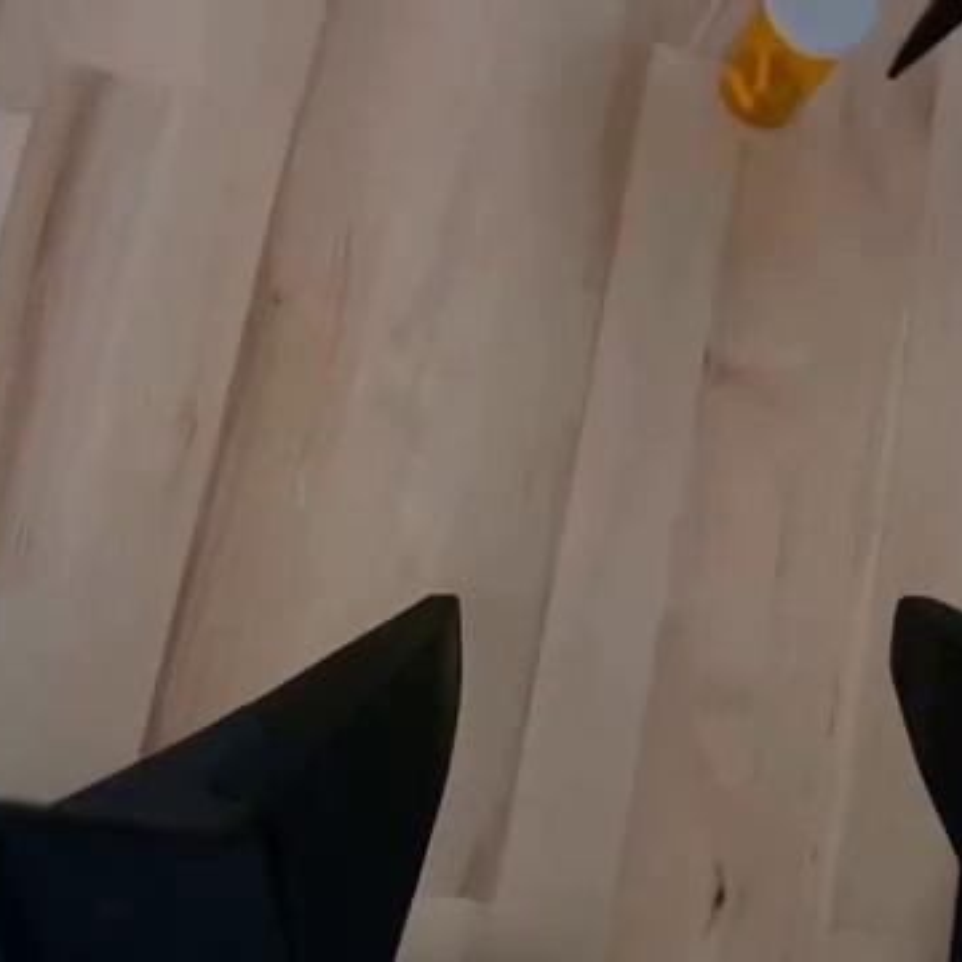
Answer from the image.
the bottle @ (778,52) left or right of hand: Right
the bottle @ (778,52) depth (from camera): 34.2 cm
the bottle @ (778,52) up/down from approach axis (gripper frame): Up by 10.2 cm
